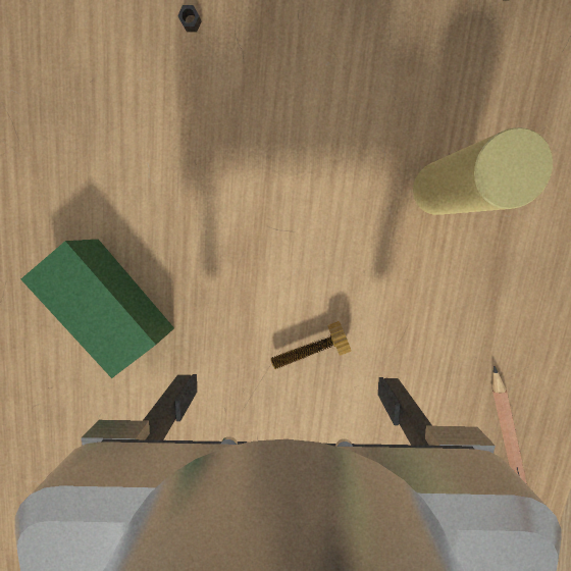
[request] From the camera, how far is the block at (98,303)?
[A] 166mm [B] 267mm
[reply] [A] 166mm
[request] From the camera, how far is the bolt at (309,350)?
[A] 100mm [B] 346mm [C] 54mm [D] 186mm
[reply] [D] 186mm
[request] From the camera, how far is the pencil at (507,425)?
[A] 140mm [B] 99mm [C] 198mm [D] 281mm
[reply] [C] 198mm
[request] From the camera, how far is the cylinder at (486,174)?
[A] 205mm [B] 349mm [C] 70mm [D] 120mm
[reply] [D] 120mm
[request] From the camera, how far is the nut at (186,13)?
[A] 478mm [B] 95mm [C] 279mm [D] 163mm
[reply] [D] 163mm
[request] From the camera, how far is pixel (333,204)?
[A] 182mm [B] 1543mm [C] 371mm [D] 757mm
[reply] [A] 182mm
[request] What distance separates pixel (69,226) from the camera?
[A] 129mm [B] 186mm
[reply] [B] 186mm
